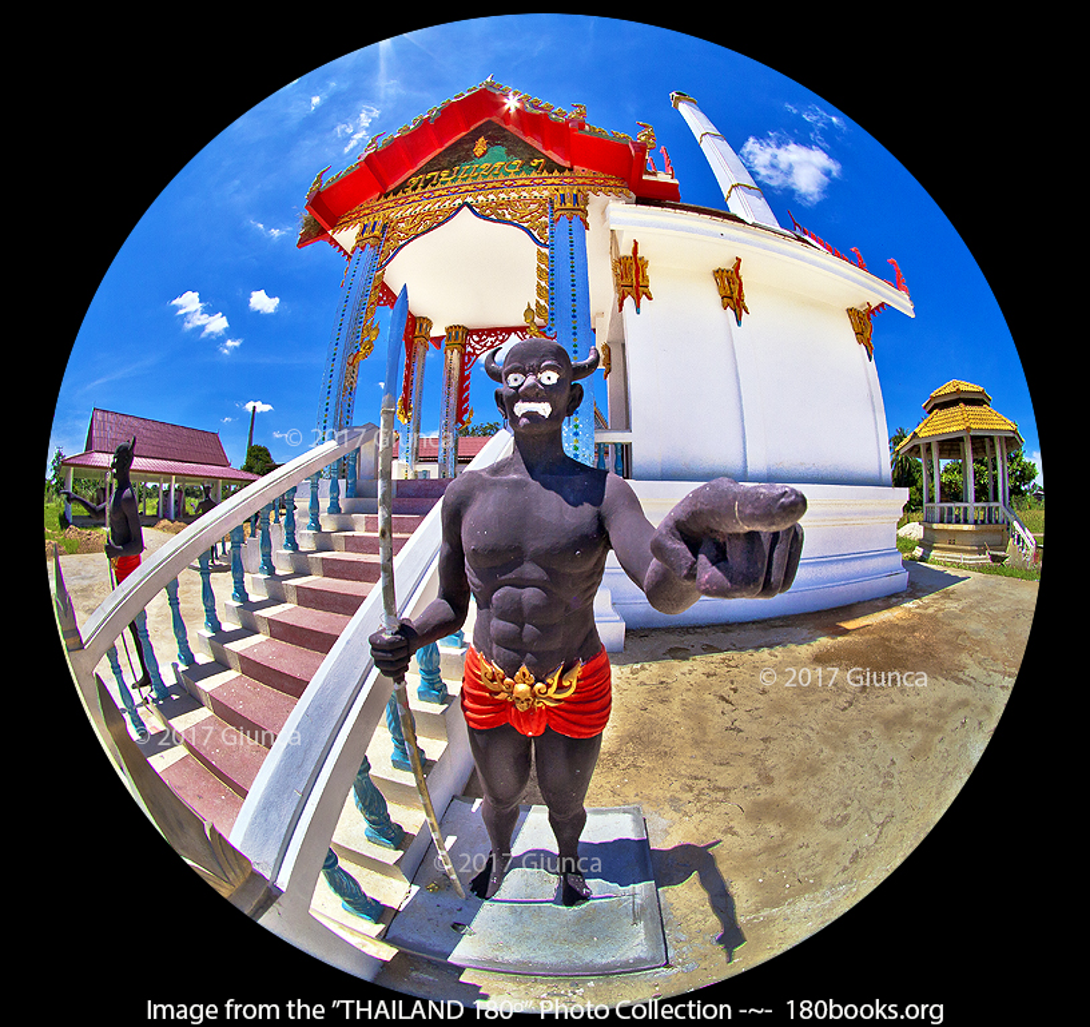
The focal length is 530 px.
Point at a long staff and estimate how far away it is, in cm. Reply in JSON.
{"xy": [389, 569], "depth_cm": 173.6}
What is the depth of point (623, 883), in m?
1.775
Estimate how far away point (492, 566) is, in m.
1.858
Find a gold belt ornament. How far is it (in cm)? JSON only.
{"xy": [529, 685], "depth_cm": 187.7}
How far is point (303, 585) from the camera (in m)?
2.482
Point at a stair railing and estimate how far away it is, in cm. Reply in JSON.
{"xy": [330, 744], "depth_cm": 203.4}
